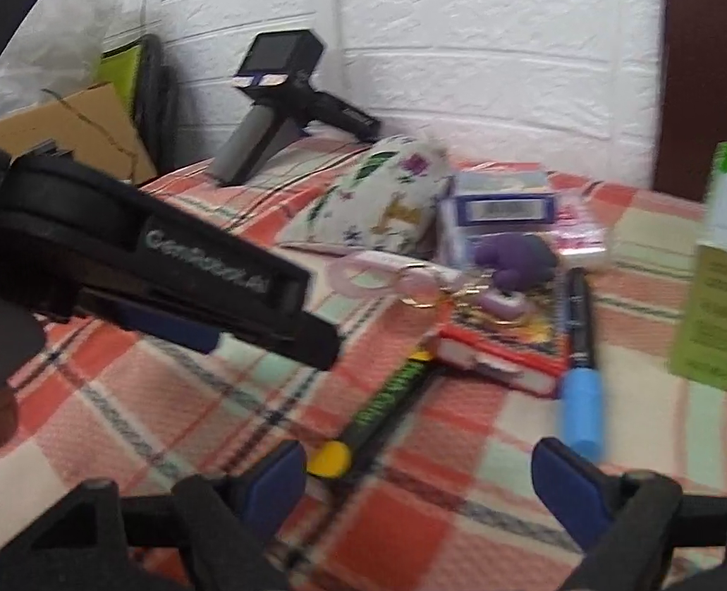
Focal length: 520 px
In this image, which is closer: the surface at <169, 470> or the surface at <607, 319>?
surface at <169, 470>
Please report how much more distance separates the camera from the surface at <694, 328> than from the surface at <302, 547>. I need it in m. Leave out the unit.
0.034
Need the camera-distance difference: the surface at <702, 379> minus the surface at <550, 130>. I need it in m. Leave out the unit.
-0.294
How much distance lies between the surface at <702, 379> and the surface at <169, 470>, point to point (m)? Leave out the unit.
0.239
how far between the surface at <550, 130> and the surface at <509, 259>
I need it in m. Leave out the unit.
0.331
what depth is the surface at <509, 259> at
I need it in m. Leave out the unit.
0.231
